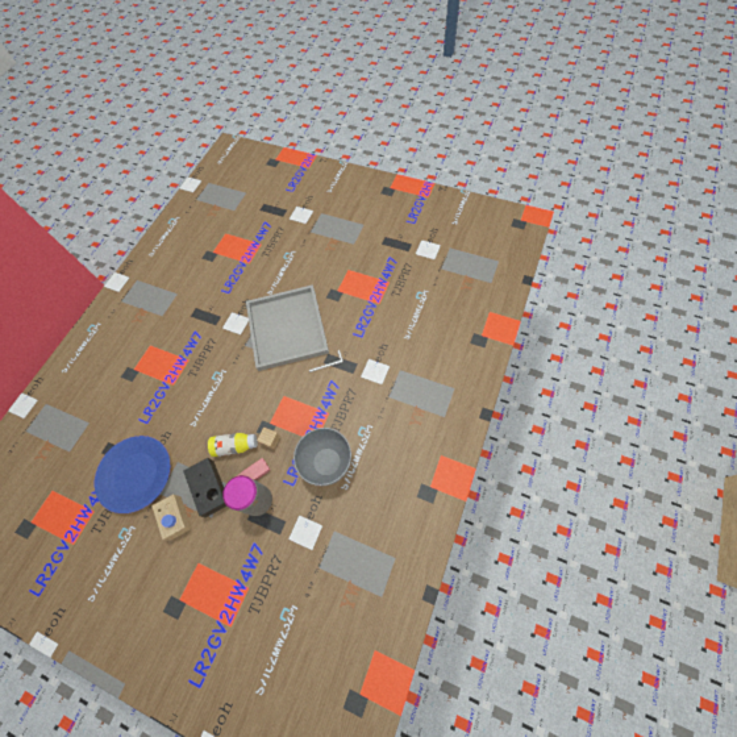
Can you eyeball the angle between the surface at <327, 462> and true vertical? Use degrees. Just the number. 90
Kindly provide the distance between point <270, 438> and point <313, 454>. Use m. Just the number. 0.103
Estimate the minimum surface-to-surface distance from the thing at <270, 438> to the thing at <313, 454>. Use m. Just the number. 0.068
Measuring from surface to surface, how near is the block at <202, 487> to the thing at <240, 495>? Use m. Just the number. 0.027
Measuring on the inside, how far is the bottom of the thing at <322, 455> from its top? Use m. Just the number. 0.063
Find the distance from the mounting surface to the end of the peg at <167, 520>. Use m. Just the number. 0.015
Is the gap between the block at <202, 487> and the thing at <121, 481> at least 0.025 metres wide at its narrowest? yep
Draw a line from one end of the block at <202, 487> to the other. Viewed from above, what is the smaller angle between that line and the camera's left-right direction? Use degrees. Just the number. 61
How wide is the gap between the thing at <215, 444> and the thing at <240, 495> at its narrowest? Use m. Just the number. 0.076
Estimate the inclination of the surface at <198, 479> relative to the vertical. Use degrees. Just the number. 90
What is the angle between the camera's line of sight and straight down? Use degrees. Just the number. 25
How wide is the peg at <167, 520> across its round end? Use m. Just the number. 0.024
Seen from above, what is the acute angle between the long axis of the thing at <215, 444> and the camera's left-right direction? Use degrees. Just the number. 7
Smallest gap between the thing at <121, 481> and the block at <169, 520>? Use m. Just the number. 0.016
